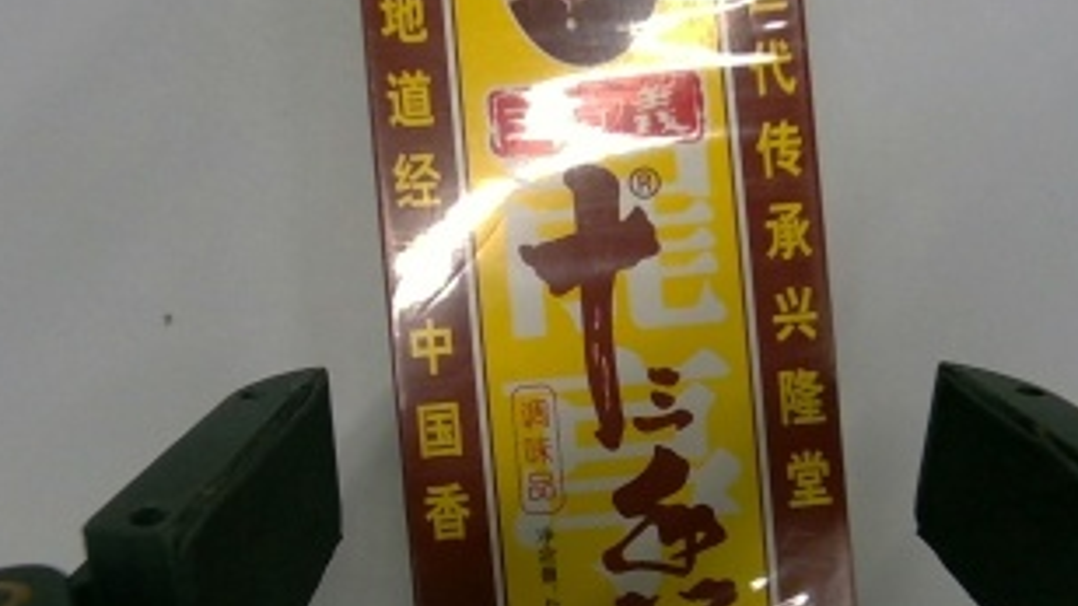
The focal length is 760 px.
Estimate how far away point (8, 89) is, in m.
0.12
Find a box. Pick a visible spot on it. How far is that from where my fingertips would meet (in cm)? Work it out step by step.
Where the fingertips would meet: at (620, 407), depth ≈ 11.2 cm
Box: at (593, 92), depth ≈ 9.8 cm
Forward = object depth - fingertip depth = 9.8 - 11.2 = -1.4 cm
Right of the fingertips ≈ -0.5 cm
Down from the fingertips ≈ -4.2 cm
Straight-line distance = sqrt(forward^2 + right^2 + down^2) = sqrt((-1.4)^2 + (-0.5)^2 + (-4.2)^2) = 4.5 cm
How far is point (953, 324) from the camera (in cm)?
12.1
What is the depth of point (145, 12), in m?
0.12
